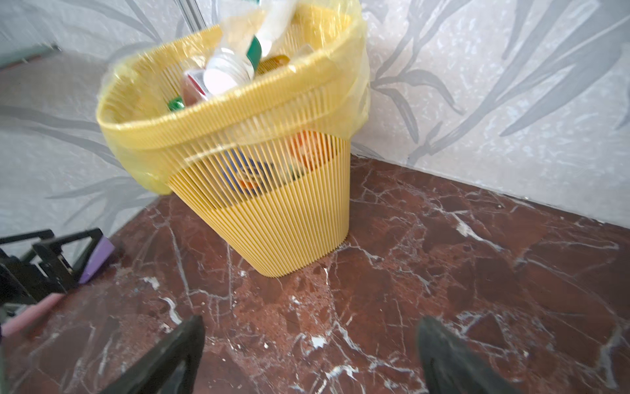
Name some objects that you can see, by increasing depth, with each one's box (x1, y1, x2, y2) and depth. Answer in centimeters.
- plastic bottle: [203, 37, 261, 96], 19.9 cm
- yellow plastic trash bin: [97, 0, 369, 276], 19.9 cm

